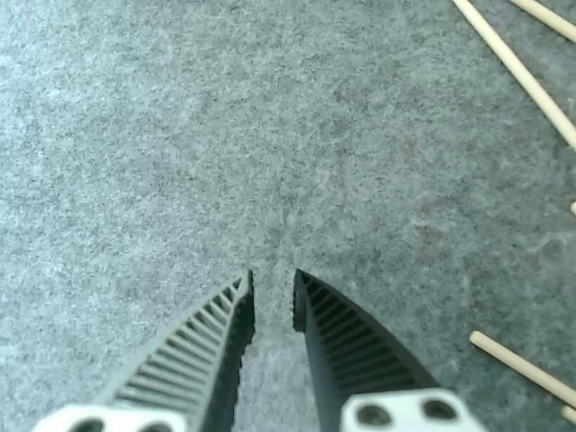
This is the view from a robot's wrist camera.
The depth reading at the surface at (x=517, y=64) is 0.19 meters.
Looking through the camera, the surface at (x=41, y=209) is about 0.21 meters away.
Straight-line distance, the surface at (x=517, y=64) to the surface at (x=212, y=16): 0.16 meters.
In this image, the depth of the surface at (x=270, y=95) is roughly 0.21 meters.
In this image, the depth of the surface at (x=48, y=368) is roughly 0.19 meters.
